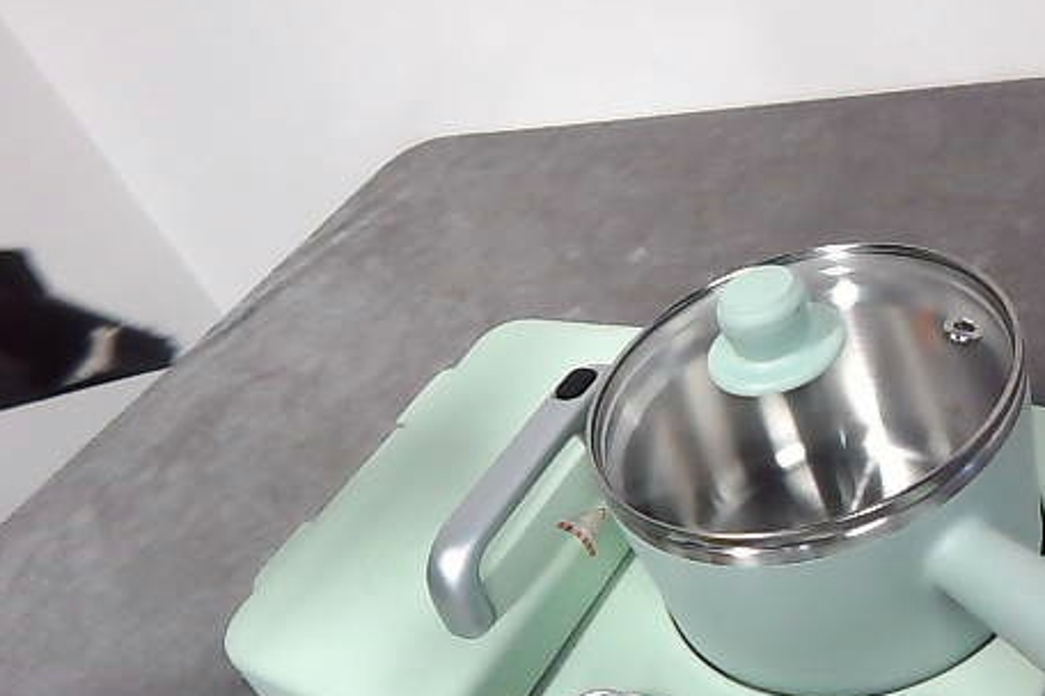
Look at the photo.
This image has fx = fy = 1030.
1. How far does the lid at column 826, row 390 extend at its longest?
The longest visible dimension of the lid at column 826, row 390 is 155 millimetres.
